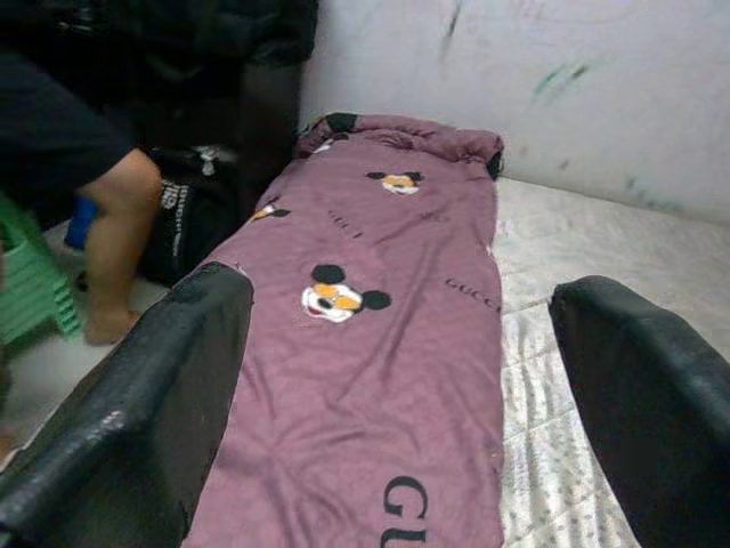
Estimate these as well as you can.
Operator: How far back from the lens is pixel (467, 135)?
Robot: 126.0 cm
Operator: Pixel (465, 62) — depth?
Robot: 126.9 cm
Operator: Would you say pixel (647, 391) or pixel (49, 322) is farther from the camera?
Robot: pixel (49, 322)
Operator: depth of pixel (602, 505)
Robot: 51.5 cm
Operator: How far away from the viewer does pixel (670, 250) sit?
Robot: 110.2 cm
